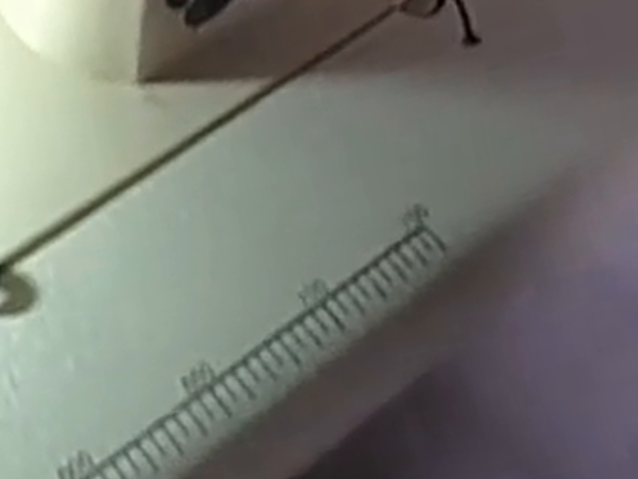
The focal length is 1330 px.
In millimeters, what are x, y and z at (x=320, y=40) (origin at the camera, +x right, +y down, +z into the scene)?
(0, -76, 517)

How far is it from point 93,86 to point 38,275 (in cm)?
8.4

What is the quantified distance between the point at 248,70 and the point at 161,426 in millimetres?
146

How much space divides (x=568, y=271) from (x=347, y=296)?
0.243m

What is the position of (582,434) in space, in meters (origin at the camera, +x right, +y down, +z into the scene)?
(0.125, 0.095, 0.693)

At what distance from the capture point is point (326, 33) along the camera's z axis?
51.8 cm

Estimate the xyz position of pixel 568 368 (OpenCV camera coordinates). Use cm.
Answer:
(11.9, 6.3, 68.9)

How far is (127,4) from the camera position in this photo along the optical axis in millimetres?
445

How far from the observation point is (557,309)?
27.06 inches

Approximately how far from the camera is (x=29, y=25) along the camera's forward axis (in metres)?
0.483

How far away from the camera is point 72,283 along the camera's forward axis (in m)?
0.442

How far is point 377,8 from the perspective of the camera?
532mm

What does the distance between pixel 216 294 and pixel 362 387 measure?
57 millimetres

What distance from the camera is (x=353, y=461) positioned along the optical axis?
778 millimetres

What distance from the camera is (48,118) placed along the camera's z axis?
1.606ft

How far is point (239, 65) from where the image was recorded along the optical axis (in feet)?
1.636

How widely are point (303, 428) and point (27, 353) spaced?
94 millimetres
